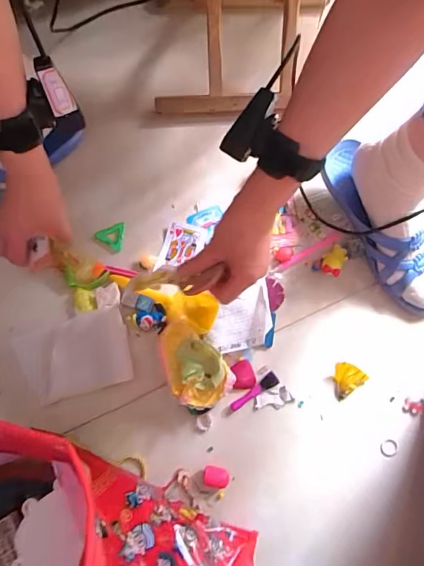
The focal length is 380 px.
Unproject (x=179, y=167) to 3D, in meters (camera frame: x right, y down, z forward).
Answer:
(-0.051, -0.182, 0.599)

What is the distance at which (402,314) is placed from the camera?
0.518 m

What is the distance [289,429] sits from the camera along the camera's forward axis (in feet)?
1.576

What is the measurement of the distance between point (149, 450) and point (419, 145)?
18.54 inches

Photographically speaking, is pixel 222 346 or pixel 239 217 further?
pixel 222 346

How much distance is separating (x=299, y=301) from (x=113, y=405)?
0.283 meters

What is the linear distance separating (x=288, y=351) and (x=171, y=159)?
1.135 ft

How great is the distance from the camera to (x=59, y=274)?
0.541 meters

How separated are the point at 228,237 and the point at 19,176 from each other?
0.243 m

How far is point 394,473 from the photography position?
18.34 inches

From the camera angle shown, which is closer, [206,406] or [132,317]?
[206,406]

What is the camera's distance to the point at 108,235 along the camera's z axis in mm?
553

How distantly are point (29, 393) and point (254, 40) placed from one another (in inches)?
26.03

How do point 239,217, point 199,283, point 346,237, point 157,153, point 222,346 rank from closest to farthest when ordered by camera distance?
1. point 239,217
2. point 199,283
3. point 222,346
4. point 346,237
5. point 157,153

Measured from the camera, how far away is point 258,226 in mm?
378

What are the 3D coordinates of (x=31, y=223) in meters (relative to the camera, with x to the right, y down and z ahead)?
(-0.211, -0.070, 0.442)

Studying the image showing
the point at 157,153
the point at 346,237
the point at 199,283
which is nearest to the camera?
the point at 199,283

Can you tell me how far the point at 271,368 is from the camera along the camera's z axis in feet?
1.636

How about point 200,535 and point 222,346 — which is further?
point 222,346

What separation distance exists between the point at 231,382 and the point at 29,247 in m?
0.297

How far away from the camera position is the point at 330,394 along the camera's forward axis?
49.2cm

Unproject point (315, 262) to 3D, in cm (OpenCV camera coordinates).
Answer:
(14.7, -2.9, 54.0)

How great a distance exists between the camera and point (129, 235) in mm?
555
